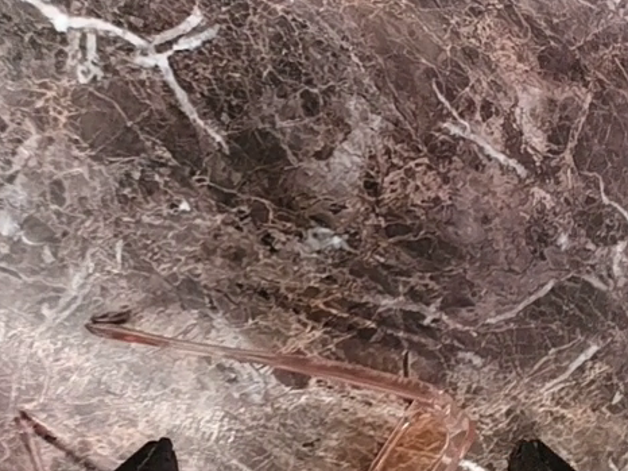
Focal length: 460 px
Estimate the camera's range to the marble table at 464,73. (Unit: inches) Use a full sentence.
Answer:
Along the camera's viewing axis, the marble table at 464,73 is 7.3 in out.
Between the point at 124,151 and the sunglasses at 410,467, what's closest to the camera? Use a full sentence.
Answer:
Looking at the point at 124,151 and the sunglasses at 410,467, the camera sits closer to the point at 124,151.
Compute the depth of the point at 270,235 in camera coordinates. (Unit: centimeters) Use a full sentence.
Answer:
The camera is separated from the point at 270,235 by 17.8 cm.
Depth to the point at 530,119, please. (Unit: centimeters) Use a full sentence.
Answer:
The camera sees the point at 530,119 at a depth of 19.2 cm.
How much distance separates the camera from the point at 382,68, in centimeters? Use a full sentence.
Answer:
The point at 382,68 has a depth from the camera of 17.9 cm.
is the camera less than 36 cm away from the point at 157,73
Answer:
Yes.
